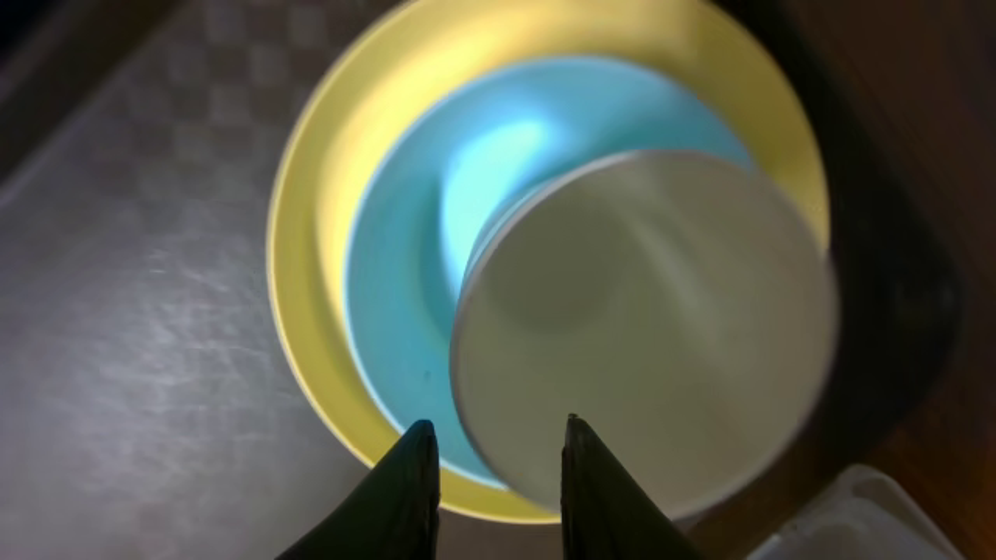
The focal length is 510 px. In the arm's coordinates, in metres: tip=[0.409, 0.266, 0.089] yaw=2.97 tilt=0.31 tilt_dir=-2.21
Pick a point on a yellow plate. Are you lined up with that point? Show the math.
Yellow plate: at (441, 41)
Where the gripper would land: (458, 332)
Gap right in the picture ≈ -0.006 m
Gap up in the picture ≈ 0.099 m
Picture right, in the arm's axes = (cos(yaw), sin(yaw)) = (cos(2.97), sin(2.97)) = (-0.985, 0.171)
Picture up, in the arm's axes = (-sin(yaw), cos(yaw)) = (-0.171, -0.985)
Move = gap right * picture right + gap up * picture up = -0.006 * (-0.985, 0.171) + 0.099 * (-0.171, -0.985) = (-0.011, -0.099) m
Target = tip + move = (0.409, 0.266) + (-0.011, -0.099) = (0.398, 0.167) m
Length of the move = sqrt((-0.011)^2 + (-0.099)^2) = 0.100 m
Lined up (within 0.02 m)? 0.100 >= 0.02, so no
